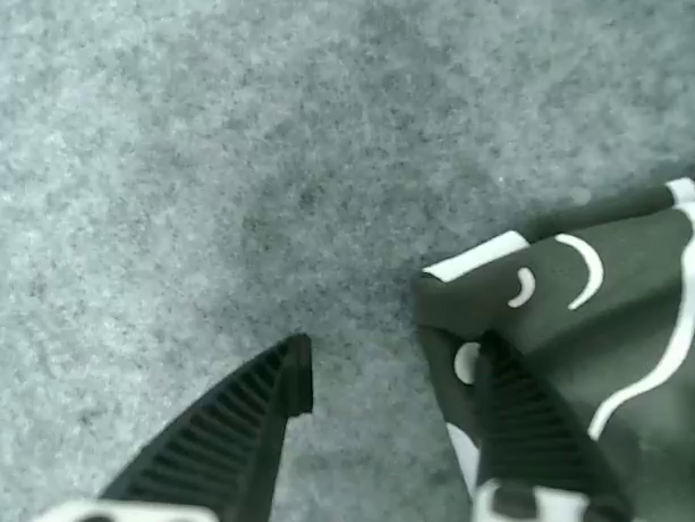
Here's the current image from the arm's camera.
Question: please estimate depth for the spot at (347,9)
Measure in inches.
Answer: 4.6

Question: Tell me the distance between the spot at (94,41) and the spot at (171,26). Measure in inches.
Answer: 0.7

Question: Let me know the depth of the spot at (94,41). Measure in inches.
Answer: 4.6

